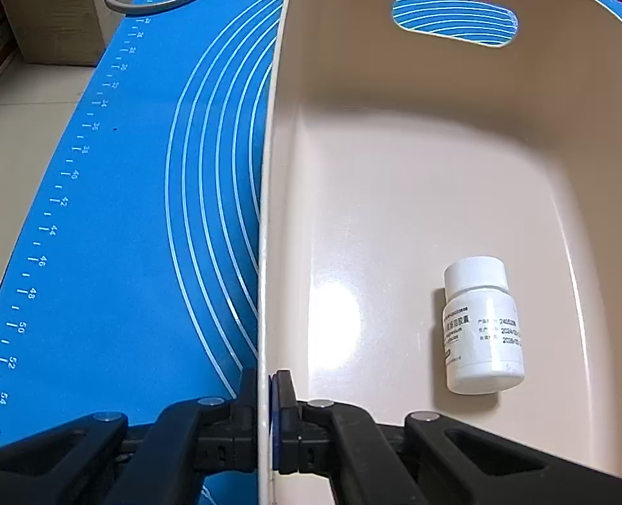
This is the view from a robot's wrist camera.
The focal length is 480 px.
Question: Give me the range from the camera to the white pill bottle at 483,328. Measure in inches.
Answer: 8.2 in

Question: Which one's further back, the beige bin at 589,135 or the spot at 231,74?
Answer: The spot at 231,74

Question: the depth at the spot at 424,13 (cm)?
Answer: 38.0 cm

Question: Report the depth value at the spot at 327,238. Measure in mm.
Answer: 259 mm

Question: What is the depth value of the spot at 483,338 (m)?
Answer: 0.206 m

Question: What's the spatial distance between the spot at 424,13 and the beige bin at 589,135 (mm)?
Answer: 193 mm

